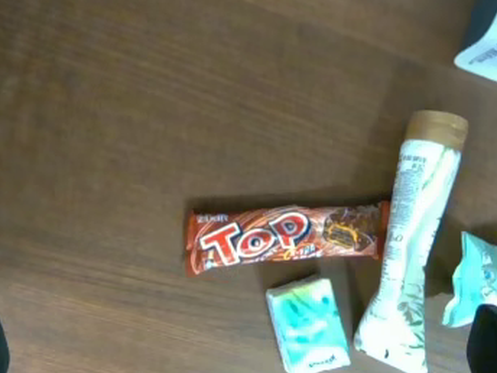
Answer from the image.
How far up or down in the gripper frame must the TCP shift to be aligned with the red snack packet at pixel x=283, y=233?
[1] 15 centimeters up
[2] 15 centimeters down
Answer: 2
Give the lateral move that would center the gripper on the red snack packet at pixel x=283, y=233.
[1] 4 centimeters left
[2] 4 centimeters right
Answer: 2
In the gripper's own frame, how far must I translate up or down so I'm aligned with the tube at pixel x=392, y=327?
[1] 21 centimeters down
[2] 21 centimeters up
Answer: 1
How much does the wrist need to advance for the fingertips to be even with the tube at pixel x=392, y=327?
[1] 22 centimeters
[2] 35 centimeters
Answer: 1
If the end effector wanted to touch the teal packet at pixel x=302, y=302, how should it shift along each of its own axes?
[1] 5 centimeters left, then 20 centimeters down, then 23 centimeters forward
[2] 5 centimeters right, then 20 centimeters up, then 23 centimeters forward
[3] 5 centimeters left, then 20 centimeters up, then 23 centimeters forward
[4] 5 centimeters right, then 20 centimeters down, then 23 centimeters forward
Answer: 4
